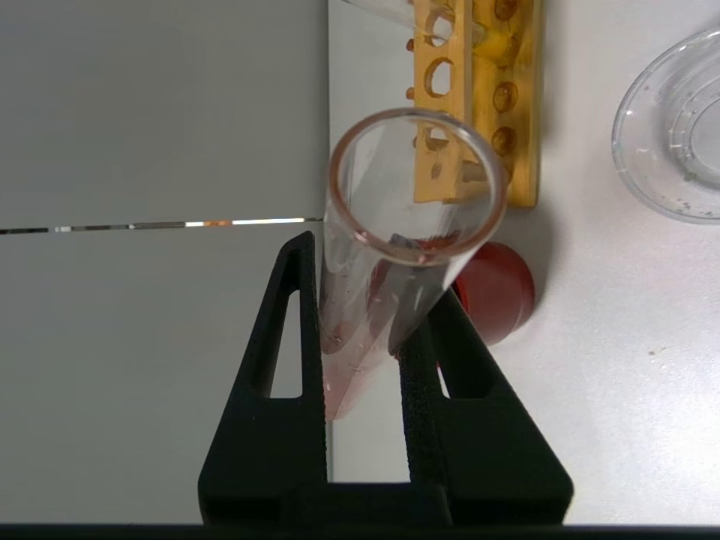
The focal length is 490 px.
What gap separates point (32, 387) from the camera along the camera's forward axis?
1.100 ft

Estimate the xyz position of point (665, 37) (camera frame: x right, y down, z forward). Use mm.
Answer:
(168, -129, 284)

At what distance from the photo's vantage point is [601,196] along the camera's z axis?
31.5cm

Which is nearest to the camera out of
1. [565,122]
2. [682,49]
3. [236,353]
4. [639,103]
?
[682,49]

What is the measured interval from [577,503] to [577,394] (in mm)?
79

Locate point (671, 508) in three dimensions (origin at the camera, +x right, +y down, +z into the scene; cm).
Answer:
(18.5, 14.3, 30.9)

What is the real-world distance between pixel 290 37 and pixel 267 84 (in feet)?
0.18

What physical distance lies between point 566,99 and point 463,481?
311 mm

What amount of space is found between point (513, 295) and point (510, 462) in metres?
0.27

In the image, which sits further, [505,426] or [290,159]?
[290,159]

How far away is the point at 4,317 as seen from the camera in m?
0.32

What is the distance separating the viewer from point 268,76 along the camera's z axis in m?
0.44

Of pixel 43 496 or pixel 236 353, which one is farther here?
pixel 236 353

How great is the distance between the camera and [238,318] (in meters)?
0.45

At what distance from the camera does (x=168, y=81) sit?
379 millimetres

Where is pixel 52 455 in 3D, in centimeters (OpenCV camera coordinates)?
(-23.7, 14.3, 34.9)

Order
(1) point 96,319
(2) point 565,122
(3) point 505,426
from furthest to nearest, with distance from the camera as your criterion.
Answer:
(1) point 96,319 > (2) point 565,122 > (3) point 505,426

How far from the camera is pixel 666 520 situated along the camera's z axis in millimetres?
312

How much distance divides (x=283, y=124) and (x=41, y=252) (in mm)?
240

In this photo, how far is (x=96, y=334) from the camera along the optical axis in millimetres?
363

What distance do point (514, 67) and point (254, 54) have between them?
23.0 cm

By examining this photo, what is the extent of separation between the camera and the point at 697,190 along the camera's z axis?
27.9cm
